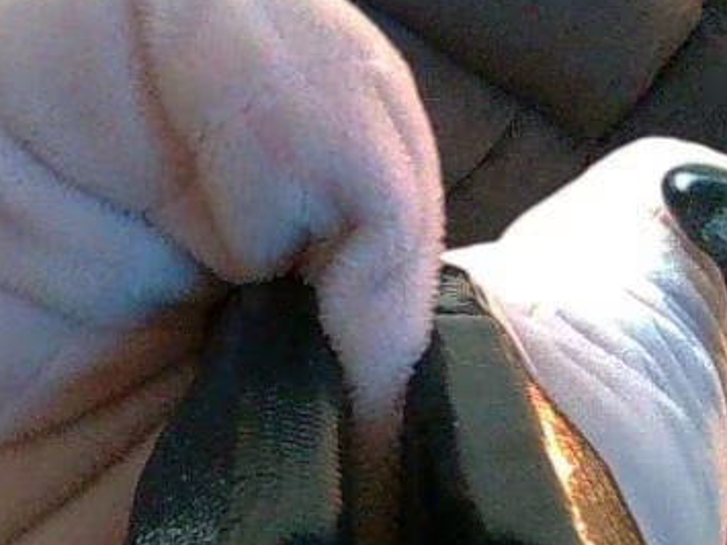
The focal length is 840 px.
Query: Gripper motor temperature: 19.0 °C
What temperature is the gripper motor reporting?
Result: The gripper motor is reporting 19.0 °C.
Query: When you look at this photo, can you tell me which of the two, the spot at (x=629, y=255) or the spot at (x=119, y=76), is positioned farther away from the camera that took it?
Result: The spot at (x=629, y=255).
Query: At what distance from the camera does the spot at (x=394, y=320) appear?
Result: 7.0 centimeters.
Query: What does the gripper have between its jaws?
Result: Fuzzy pink fabric
Query: Is distance camera to the pink fabric located at (x=136, y=175) smaller than 5.7 centimeters? (yes/no)
Result: No.
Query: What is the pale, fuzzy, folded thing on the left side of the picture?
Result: A soft pink cloth
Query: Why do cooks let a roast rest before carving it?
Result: Resting lets the juices settle back into the meat so fewer run out when it is cut.
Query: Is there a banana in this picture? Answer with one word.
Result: No
